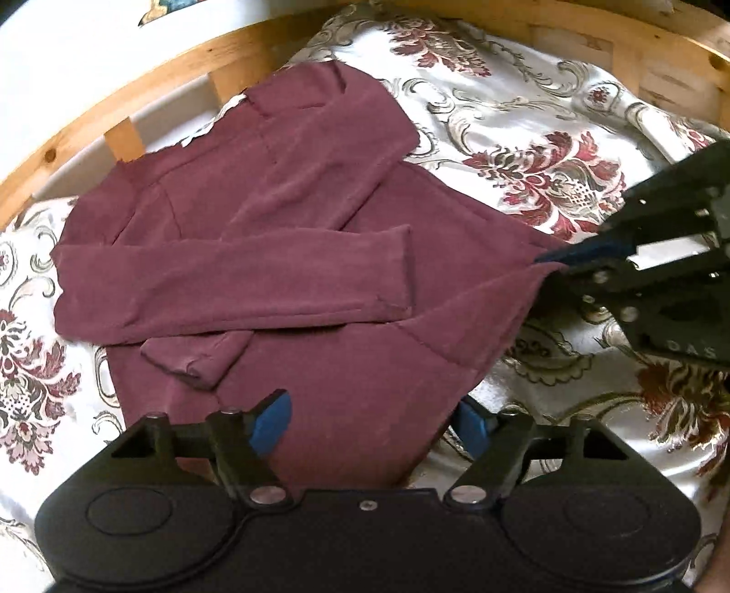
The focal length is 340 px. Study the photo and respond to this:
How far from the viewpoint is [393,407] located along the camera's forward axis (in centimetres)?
17.5

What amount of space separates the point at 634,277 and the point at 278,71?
538 millimetres

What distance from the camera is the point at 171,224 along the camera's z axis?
0.973ft

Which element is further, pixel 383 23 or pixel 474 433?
pixel 383 23

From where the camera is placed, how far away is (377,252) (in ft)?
0.817

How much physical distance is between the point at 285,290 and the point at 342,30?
0.438 metres

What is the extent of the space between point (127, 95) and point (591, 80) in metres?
0.627

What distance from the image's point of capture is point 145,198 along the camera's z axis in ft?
1.074

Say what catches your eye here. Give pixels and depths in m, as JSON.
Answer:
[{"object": "floral bedspread", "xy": [524, 136], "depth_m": 0.310}]

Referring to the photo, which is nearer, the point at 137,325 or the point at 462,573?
the point at 462,573

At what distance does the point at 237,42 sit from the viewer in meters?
0.381

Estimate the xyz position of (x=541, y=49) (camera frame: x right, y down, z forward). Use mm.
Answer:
(249, -375, 325)

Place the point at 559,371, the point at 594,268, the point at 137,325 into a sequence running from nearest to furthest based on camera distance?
the point at 594,268 < the point at 559,371 < the point at 137,325

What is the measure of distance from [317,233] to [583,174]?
0.269m

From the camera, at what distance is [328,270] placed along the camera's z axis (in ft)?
0.801

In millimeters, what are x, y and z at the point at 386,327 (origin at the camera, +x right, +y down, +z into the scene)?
(13, 8, 211)

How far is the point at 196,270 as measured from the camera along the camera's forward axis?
0.253 m

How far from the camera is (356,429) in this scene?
0.173 m
